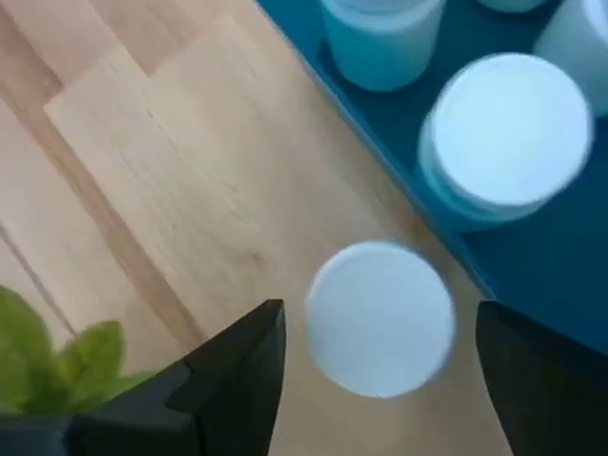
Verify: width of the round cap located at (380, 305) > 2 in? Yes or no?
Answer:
No.
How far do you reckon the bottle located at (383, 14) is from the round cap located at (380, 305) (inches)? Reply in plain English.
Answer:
approx 3.1 in
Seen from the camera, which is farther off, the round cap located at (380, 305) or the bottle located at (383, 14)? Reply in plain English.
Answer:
The bottle is further.
